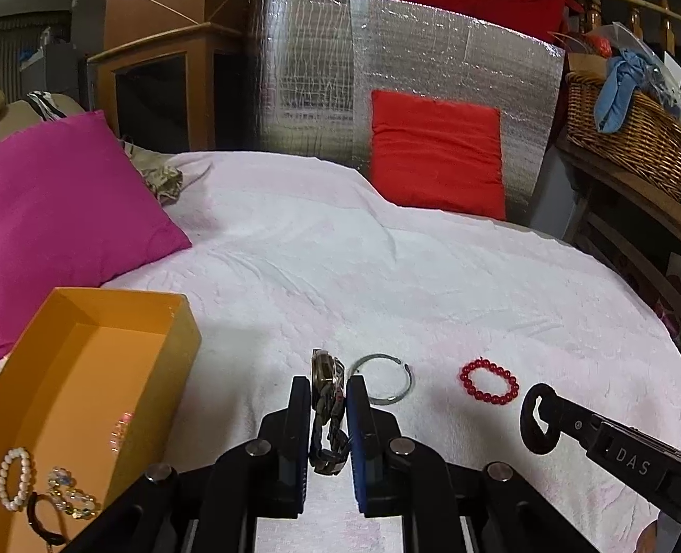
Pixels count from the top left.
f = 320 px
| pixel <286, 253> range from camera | 51 cm |
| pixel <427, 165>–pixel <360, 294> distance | 56 cm |
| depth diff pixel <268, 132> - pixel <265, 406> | 75 cm |
